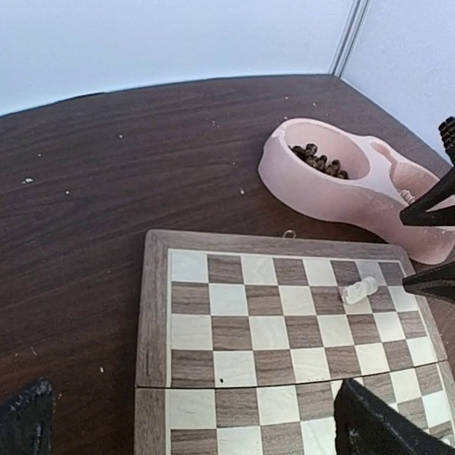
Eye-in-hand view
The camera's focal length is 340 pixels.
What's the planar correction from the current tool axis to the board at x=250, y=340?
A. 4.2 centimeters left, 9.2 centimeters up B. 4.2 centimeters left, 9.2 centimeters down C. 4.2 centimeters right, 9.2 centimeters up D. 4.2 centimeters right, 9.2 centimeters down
D

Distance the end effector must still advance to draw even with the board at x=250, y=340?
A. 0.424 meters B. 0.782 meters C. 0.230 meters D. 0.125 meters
D

